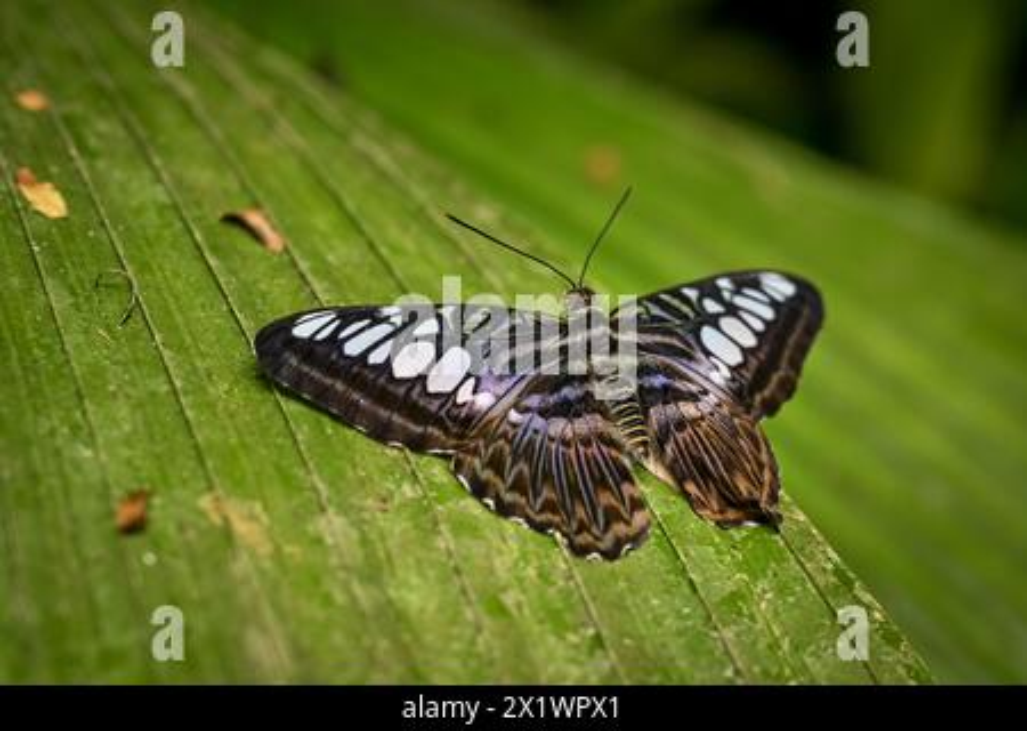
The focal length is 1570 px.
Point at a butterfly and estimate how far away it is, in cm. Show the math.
Pixel: (571, 400)
Endpoints: (265, 373), (786, 400)
Size in the image = √((786 - 265)² + (400 - 373)²) = 522 px
Actual size ≈ 7.2 cm
Distance from the camera = focal length · actual size / size in the image = 1570 · 7.2 / 522 = 21.7 cm
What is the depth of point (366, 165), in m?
0.269
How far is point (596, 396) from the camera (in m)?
0.220
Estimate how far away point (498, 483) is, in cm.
20.5
